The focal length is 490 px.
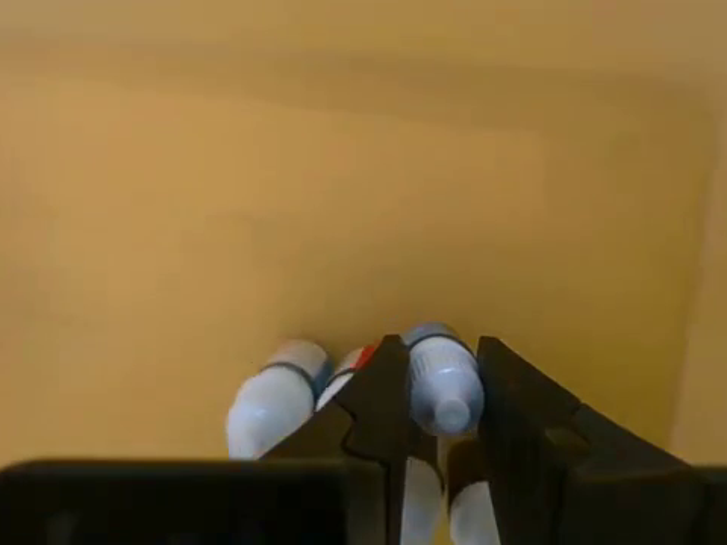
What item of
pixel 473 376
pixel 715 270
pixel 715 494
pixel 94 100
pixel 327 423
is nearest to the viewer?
pixel 715 494

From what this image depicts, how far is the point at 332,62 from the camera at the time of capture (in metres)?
0.14

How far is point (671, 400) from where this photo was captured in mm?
134

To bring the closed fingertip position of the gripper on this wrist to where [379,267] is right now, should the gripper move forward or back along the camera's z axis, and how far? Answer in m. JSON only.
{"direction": "forward", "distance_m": 0.034}

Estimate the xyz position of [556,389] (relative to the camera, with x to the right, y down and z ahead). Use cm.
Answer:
(2.9, 1.8, 7.2)

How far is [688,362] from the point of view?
0.434 feet

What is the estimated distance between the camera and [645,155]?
5.05 inches

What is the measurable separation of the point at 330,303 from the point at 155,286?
0.179 feet

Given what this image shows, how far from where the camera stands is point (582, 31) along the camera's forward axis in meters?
0.13

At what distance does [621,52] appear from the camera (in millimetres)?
126

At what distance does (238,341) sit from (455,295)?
67 millimetres

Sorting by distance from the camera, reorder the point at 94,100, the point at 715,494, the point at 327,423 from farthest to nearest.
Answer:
1. the point at 94,100
2. the point at 327,423
3. the point at 715,494

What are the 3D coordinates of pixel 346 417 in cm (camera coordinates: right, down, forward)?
(-0.2, 1.9, 6.6)

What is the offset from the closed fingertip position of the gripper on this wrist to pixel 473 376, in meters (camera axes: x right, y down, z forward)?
(0.002, 0.001, -0.018)

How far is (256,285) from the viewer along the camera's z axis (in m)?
0.15

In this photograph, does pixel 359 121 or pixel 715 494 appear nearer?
pixel 715 494

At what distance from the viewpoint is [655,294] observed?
132 millimetres

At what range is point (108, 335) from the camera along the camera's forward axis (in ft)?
0.52

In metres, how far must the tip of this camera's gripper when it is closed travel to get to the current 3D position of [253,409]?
0.04

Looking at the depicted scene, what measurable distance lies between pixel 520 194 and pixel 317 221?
5.8 centimetres

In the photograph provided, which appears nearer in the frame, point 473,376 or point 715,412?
point 473,376

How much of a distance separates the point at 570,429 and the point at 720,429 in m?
0.11

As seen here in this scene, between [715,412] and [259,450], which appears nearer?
[259,450]

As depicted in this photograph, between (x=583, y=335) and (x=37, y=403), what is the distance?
17.2 centimetres

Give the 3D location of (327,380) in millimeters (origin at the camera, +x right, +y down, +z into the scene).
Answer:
(-9, 28, 128)

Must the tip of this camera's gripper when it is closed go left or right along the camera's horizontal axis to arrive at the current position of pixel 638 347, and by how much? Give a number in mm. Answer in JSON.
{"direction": "right", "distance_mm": 60}

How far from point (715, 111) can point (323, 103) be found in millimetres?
107
